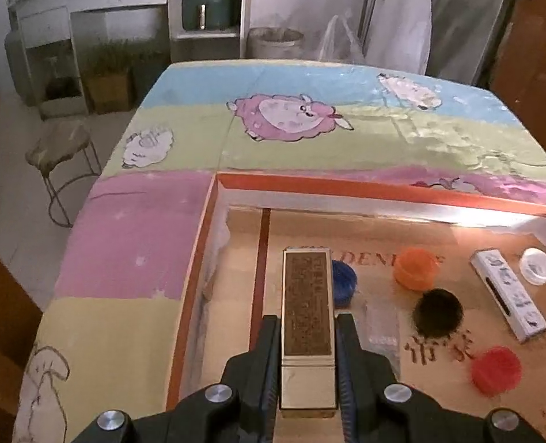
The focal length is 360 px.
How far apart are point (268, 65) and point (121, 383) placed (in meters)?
0.45

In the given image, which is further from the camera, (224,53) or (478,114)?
(224,53)

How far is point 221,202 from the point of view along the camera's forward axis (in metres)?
0.26

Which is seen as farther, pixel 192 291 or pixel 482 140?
pixel 482 140

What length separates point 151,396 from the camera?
0.551 ft

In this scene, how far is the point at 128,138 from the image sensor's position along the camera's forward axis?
338mm

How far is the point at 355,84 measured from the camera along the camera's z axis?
442 millimetres

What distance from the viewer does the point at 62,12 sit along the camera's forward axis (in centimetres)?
121.7

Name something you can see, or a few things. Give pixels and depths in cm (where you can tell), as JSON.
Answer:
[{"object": "shallow orange-rimmed cardboard tray", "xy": [389, 183]}, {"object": "cartoon-sheep cloth", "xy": [291, 117], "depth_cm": 37.2}, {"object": "stool", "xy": [63, 155], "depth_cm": 95.6}, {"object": "gold-brown lighter", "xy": [308, 321], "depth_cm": 11.1}]

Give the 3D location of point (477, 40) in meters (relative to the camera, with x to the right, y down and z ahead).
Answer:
(0.742, -0.692, 1.032)

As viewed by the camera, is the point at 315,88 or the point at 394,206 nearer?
the point at 394,206

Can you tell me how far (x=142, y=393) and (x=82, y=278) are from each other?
94 mm

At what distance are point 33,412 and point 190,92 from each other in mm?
381

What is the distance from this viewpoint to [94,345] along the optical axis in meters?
0.18

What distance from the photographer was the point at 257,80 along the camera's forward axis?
17.38 inches

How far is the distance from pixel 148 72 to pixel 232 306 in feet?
5.57

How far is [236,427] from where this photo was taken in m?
0.07

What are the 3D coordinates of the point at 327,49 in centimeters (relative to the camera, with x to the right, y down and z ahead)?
(17.8, -60.6, 112.9)
